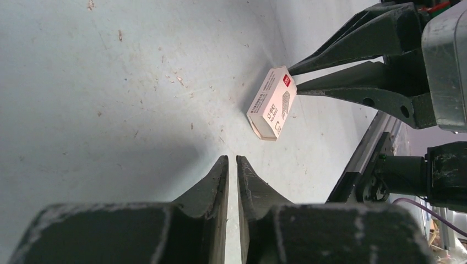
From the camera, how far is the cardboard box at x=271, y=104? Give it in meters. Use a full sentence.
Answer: The distance from the camera to the cardboard box at x=271, y=104 is 0.178 meters.
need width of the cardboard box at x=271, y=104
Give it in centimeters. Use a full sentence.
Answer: For the cardboard box at x=271, y=104, the width is 2.9 centimeters.
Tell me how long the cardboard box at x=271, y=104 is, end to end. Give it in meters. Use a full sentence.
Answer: The length of the cardboard box at x=271, y=104 is about 0.060 meters.
